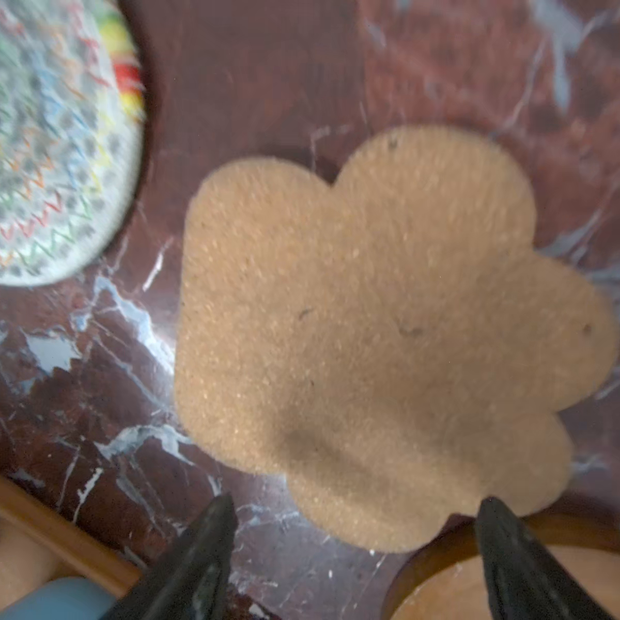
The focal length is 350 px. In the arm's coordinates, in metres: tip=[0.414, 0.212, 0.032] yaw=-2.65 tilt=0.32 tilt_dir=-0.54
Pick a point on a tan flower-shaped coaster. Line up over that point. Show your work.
Tan flower-shaped coaster: at (389, 345)
Spot straight below the gripper: (354, 477)
Offset right in the picture: about 0.010 m
Offset up in the picture: about 0.040 m
Picture right, in the arm's axes = (cos(yaw), sin(yaw)) = (cos(-2.65), sin(-2.65)) = (-0.882, -0.472)
Picture up, in the arm's axes = (-sin(yaw), cos(yaw)) = (0.472, -0.882)
Move = offset right * picture right + offset up * picture up = 0.010 * (-0.882, -0.472) + 0.040 * (0.472, -0.882) = (0.010, -0.040) m
Target = tip + move = (0.414, 0.212) + (0.010, -0.040) = (0.424, 0.172) m
Length of the move = sqrt(0.010^2 + (-0.040)^2) = 0.041 m
Lined up before moving (within 0.02 m)? 0.041 >= 0.02, so no
